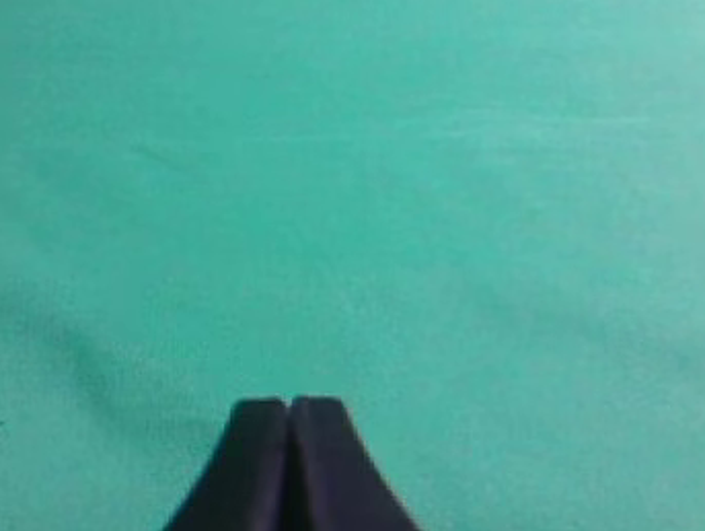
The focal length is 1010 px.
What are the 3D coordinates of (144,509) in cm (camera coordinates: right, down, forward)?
(-5.5, 6.5, 27.1)

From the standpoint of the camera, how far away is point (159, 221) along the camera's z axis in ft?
1.104

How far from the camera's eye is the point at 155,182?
13.76 inches

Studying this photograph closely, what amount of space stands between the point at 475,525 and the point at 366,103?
17.2 centimetres

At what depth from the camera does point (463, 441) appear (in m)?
0.290

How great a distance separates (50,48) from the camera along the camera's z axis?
39.9cm

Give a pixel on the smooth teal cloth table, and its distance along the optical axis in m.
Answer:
[440,120], 0.380 m

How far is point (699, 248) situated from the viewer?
344 mm

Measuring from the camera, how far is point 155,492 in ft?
0.898

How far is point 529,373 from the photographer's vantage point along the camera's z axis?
30.6 cm

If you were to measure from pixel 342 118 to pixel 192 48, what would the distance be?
0.074 m

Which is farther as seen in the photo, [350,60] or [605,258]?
[350,60]

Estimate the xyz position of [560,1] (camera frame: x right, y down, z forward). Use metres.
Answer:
(0.089, -0.114, 0.439)

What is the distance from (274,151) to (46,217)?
84mm

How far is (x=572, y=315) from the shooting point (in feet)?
1.054

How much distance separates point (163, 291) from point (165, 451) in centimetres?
5.7

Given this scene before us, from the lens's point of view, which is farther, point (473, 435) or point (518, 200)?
point (518, 200)

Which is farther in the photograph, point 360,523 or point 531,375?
point 531,375
